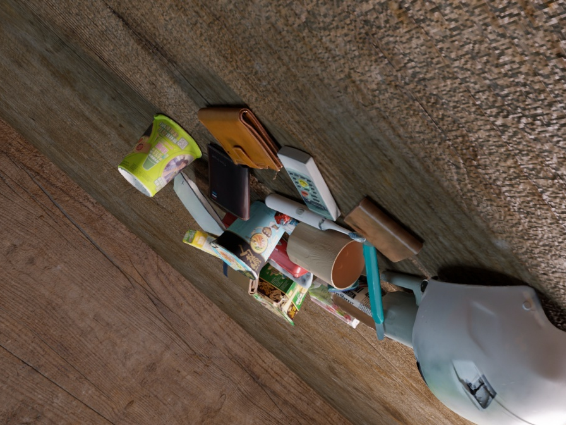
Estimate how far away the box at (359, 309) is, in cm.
104.7
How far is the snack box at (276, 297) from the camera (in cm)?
131.0
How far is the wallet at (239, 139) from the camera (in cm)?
84.6
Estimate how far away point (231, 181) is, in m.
0.998
